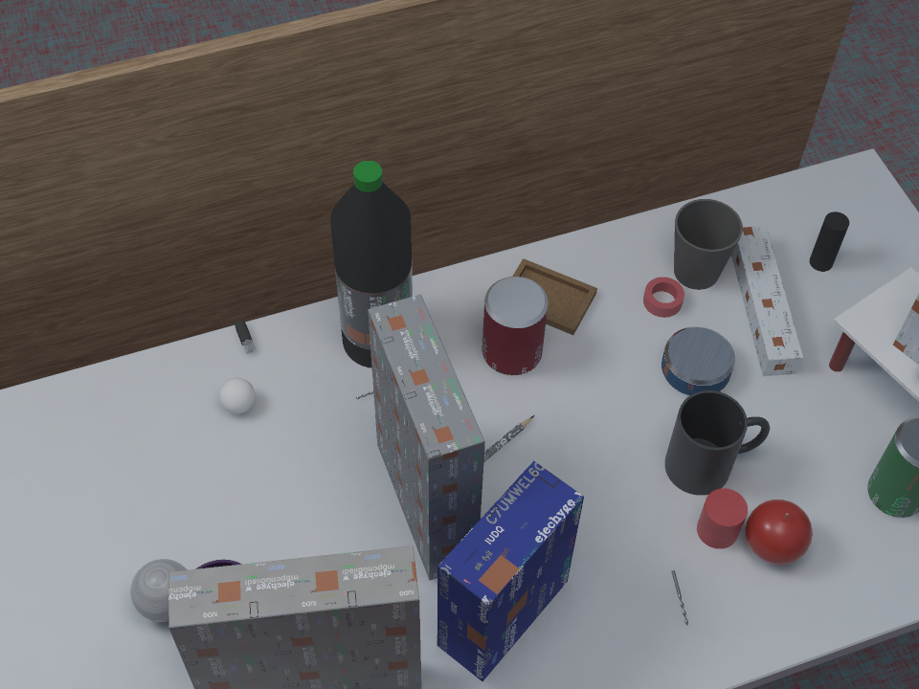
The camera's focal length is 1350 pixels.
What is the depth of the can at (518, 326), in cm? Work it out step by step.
True span ~ 7.1 cm
Opposite edges: (484, 324), (545, 328)
Span in pixels = sqrt((545 - 484)**2 + (328 - 324)**2) = 61 px
Depth = focal length * true span / span in pixels = 1350 * 7.1 / 61 = 157.1 cm
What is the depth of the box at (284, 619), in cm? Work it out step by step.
True span ~ 21.8 cm
Opposite edges: (168, 622), (419, 617)
Span in pixels = sqrt((419 - 168)**2 + (622 - 617)**2) = 251 px
Depth = focal length * true span / span in pixels = 1350 * 21.8 / 251 = 117.3 cm
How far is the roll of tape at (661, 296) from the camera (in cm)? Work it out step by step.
True span ~ 4.7 cm
Opposite edges: (644, 292), (681, 301)
Span in pixels = sqrt((681 - 644)**2 + (301 - 292)**2) = 38 px
Depth = focal length * true span / span in pixels = 1350 * 4.7 / 38 = 167.0 cm
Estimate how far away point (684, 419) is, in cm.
154.3
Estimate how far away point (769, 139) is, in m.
2.02
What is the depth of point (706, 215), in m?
1.70
